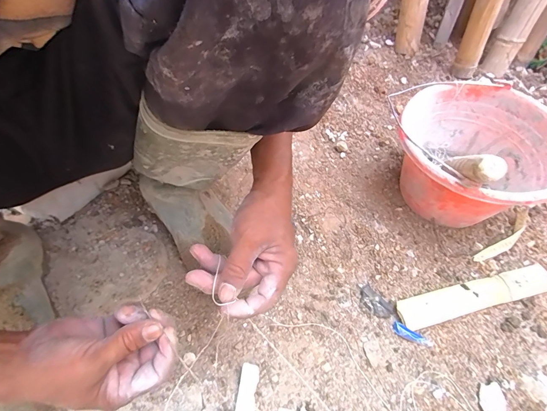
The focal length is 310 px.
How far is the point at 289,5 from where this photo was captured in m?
0.131

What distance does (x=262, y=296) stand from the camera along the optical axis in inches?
10.91

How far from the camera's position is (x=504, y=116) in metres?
0.518

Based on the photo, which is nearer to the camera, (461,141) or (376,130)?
(461,141)

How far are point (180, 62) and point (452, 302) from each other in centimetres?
48.3

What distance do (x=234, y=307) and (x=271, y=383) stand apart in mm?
181

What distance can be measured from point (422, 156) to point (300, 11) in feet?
1.184

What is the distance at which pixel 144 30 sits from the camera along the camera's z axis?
137mm

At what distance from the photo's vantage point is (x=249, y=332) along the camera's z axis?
423 mm

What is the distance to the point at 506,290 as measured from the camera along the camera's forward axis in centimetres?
47.1

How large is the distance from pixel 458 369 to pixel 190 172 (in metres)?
0.428

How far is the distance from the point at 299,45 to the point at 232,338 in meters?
0.377

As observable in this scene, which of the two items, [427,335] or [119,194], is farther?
[119,194]

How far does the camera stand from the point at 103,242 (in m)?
0.458

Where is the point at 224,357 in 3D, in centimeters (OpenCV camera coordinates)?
(-6.5, 20.0, 40.3)

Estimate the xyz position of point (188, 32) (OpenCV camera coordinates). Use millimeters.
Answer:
(-36, -74, 130)

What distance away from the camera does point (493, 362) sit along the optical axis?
1.373 feet

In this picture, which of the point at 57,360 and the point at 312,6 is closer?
the point at 312,6

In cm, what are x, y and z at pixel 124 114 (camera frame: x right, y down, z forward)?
(-12.6, -7.7, 25.6)

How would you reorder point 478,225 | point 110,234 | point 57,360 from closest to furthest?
point 57,360 → point 110,234 → point 478,225

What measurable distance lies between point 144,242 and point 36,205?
15.3cm

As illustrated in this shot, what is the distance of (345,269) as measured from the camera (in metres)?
0.496

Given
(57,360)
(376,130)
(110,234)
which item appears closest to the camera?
(57,360)
